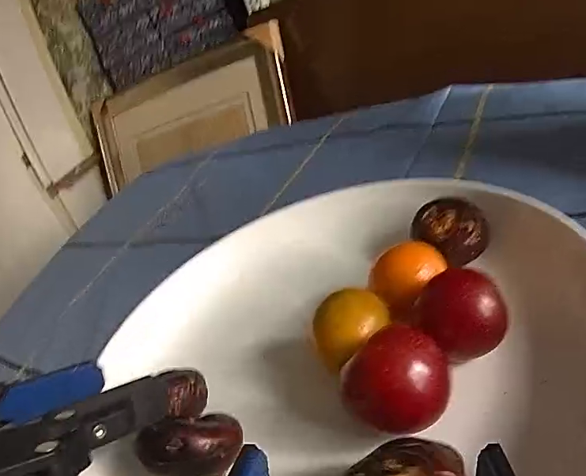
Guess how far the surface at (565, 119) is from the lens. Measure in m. It's 0.360 m away.
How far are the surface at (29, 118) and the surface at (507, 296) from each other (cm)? Roughly 144.3 cm in a straight line.
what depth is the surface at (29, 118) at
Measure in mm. It's about 1273 mm away.
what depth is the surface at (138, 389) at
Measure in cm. 17.4 cm or so.
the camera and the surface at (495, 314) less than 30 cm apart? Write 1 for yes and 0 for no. 1
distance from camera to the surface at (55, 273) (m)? Estimated at 0.496 m.
